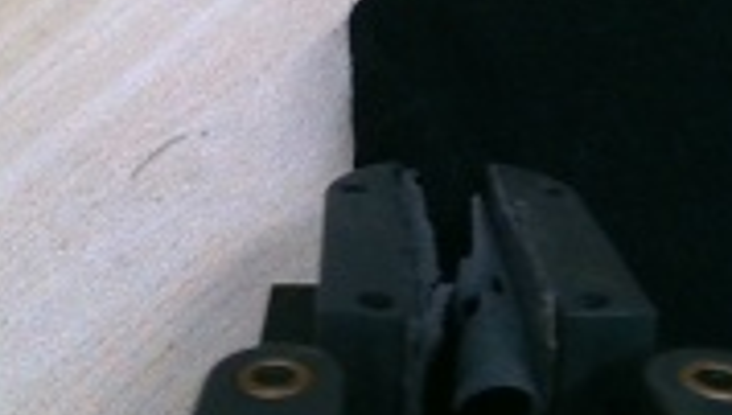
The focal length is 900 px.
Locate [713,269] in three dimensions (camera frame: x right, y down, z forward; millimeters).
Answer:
(40, 7, 102)

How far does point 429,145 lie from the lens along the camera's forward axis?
0.346ft

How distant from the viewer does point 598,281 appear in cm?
7.7

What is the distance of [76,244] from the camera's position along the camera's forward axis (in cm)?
11.8

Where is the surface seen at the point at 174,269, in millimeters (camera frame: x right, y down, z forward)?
(-25, 8, 117)

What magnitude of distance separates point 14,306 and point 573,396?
0.242 ft

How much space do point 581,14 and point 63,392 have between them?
0.08m

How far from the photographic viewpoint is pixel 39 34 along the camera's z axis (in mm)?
129

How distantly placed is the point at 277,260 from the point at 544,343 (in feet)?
0.17

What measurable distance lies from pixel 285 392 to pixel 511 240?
0.03 meters

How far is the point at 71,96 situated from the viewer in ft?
0.41

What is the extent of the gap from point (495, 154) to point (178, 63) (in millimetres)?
49

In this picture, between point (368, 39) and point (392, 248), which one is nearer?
point (392, 248)

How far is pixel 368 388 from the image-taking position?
0.249 ft

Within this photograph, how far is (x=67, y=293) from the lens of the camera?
115mm

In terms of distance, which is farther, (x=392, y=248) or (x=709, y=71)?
(x=709, y=71)

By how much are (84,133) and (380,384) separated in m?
0.07

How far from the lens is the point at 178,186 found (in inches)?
4.78

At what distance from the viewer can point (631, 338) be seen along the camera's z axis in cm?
7.3

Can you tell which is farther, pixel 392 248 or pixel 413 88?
pixel 413 88

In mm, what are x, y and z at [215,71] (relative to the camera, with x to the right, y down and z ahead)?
(-22, -20, 129)
